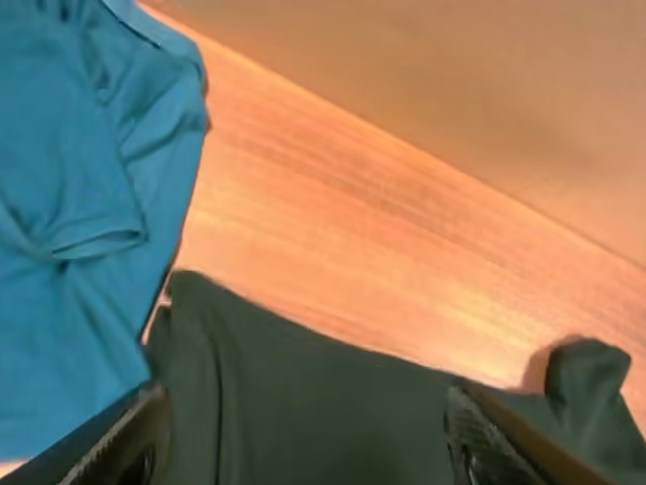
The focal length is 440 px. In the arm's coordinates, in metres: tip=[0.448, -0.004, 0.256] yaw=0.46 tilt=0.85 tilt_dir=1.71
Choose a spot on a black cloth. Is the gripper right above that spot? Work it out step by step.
Black cloth: at (325, 403)
Spot straight below the gripper: (190, 396)
Offset right in the image ≈ 0.110 m
Offset up in the image ≈ -0.004 m
Image right, in the arm's axes = (cos(yaw), sin(yaw)) = (cos(0.46), sin(0.46)) = (0.896, 0.444)
Image up, in the arm's axes = (-sin(yaw), cos(yaw)) = (-0.444, 0.896)
Move = offset right × image right + offset up × image up = 0.110 × (0.896, 0.444) + (-0.004) × (-0.444, 0.896) = (0.100, 0.045) m
New position = tip + move = (0.448, -0.004) + (0.100, 0.045) = (0.548, 0.041) m
Length of the move = √(0.100² + 0.045²) = 0.110 m
Lined up (within 0.02 m)? 0.110 ≥ 0.02, so no
